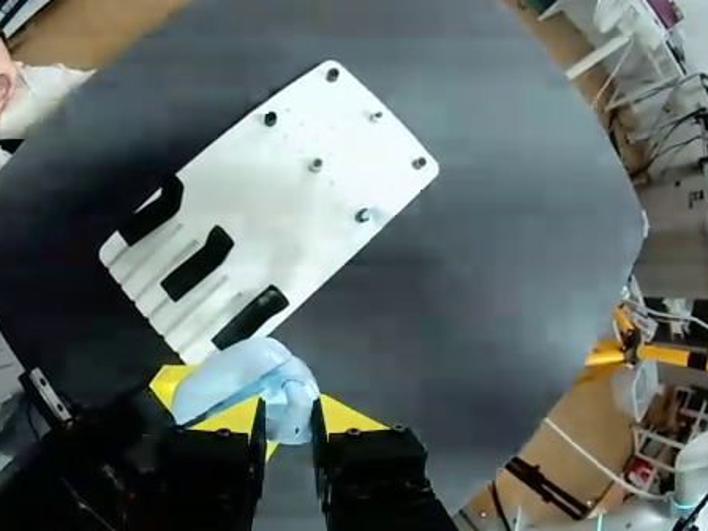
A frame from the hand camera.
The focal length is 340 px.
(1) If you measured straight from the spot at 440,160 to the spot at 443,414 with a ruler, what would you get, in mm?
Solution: 261
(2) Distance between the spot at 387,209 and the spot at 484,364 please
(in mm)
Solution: 192
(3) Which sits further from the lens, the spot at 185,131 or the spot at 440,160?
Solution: spot at 440,160
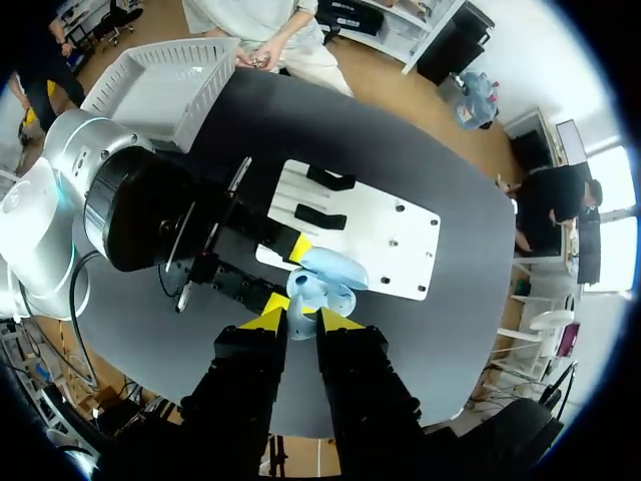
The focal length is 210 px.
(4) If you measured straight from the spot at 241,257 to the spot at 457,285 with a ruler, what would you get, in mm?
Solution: 411
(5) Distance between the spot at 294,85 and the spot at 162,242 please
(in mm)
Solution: 374
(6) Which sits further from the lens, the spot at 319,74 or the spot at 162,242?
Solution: spot at 319,74
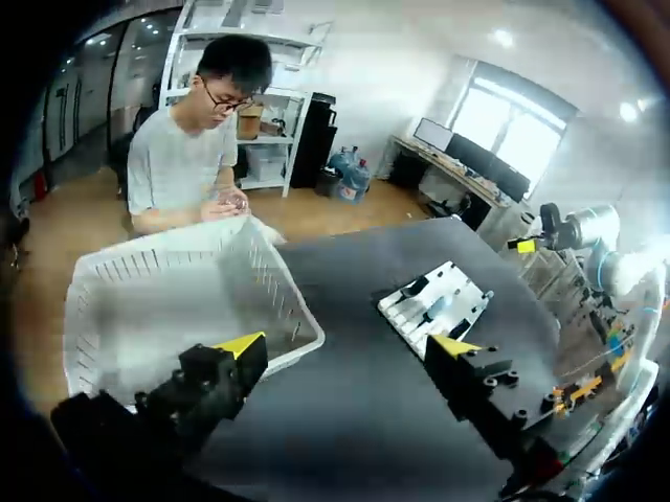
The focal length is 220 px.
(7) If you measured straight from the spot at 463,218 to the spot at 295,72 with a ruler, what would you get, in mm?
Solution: 2160
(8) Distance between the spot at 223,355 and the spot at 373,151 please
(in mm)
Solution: 3031
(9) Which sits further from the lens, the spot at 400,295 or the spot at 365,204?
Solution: spot at 365,204
